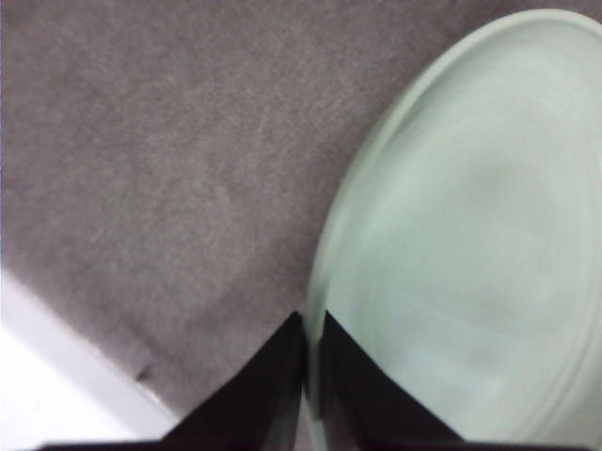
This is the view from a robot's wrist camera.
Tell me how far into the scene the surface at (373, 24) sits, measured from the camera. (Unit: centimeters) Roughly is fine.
21
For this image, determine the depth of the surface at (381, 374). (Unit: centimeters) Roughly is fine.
8
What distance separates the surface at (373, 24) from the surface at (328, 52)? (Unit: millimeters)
27
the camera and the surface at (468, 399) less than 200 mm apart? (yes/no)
yes
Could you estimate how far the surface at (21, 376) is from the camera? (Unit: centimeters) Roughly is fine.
19
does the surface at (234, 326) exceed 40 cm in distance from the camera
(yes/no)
no
